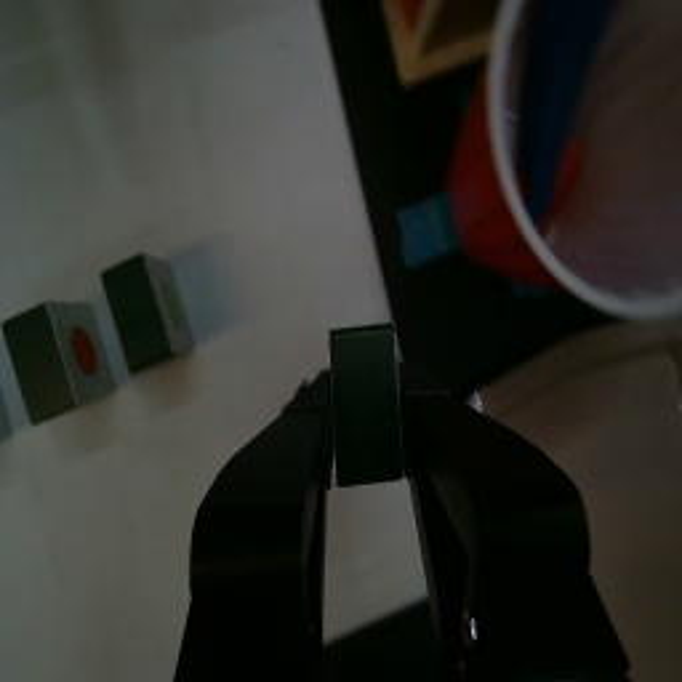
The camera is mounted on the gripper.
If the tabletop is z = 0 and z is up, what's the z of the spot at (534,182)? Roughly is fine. 0.06 m.
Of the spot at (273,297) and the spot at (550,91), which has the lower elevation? The spot at (273,297).
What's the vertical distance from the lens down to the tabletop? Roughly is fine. 0.22 m.
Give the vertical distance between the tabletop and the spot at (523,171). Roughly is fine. 0.06 m.
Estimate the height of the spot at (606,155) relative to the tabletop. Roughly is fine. 0.05 m.
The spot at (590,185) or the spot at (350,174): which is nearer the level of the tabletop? The spot at (350,174).
